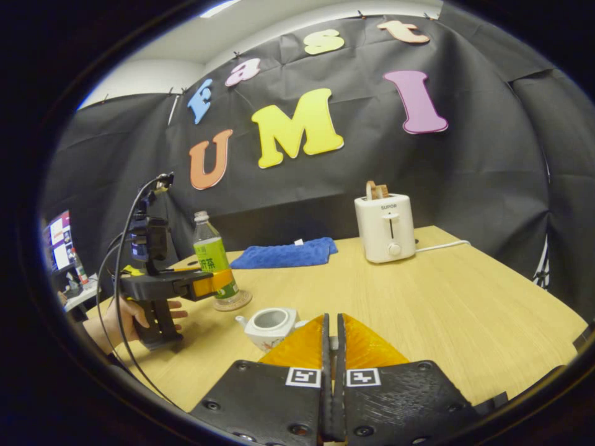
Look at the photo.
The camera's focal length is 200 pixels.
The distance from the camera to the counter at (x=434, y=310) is 0.220 metres.
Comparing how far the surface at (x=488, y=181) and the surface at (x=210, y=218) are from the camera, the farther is the surface at (x=210, y=218).
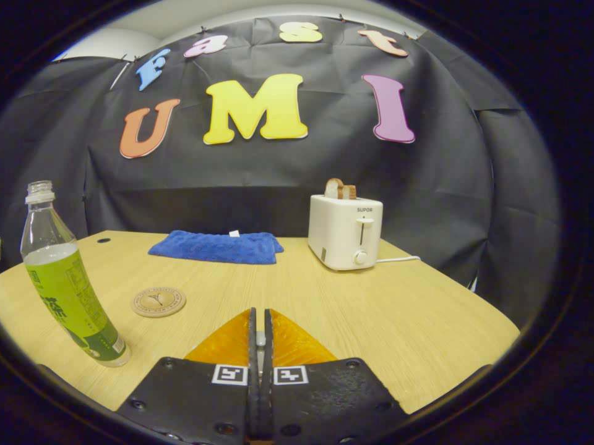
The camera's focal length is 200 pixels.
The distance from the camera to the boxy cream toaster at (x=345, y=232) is 0.408 metres.
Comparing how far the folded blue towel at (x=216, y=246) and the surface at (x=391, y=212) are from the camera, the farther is the surface at (x=391, y=212).
